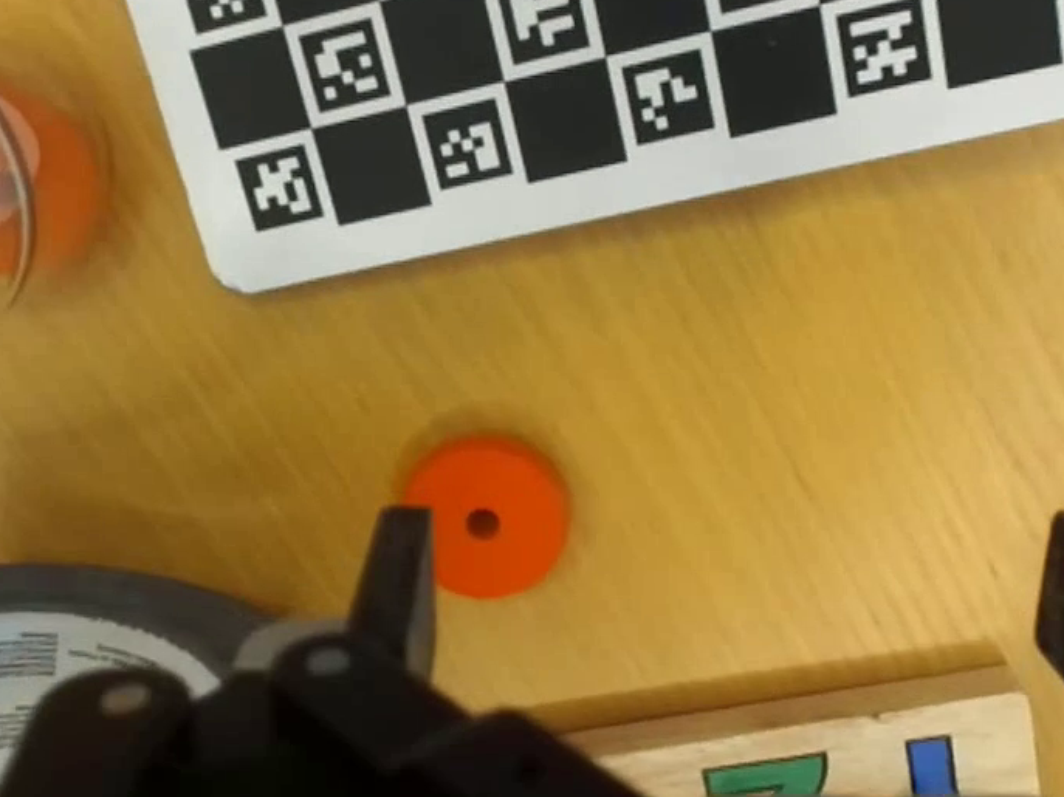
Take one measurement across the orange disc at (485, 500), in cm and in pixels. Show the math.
True size ~ 3.8 cm
Opposite edges: (454, 437), (529, 588)
Size in pixels = sqrt((529 - 454)**2 + (588 - 437)**2) = 169 px
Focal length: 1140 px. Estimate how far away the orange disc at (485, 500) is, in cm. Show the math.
Distance = focal length * true size / size in pixels = 1140 * 3.8 / 169 = 25.6 cm
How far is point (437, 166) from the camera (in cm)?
22.7
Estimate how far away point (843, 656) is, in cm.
26.3
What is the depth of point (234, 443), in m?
0.258
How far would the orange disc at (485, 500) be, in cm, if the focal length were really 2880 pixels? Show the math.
Distance = focal length * true size / size in pixels = 2880 * 3.8 / 169 = 64.8 cm
